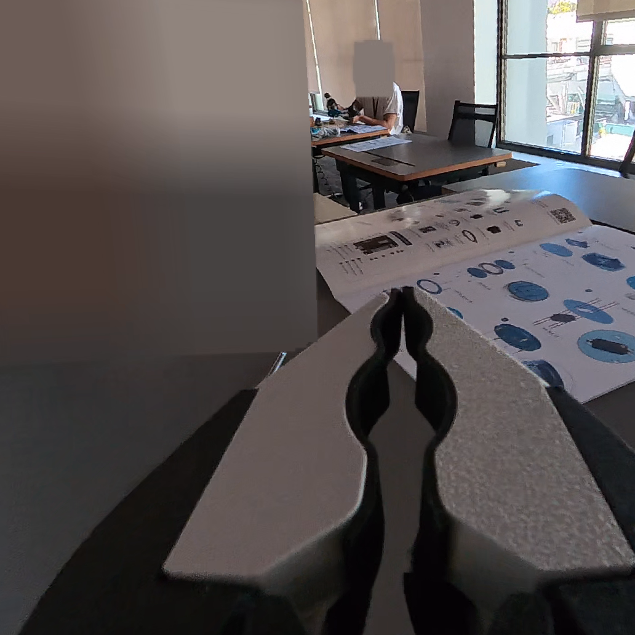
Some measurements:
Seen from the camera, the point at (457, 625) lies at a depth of 16.1 cm.
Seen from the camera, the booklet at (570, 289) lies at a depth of 36.1 cm.
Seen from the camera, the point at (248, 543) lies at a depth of 7.0 cm.
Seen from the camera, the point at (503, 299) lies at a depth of 36.3 cm.
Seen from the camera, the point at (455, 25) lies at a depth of 476.9 cm.
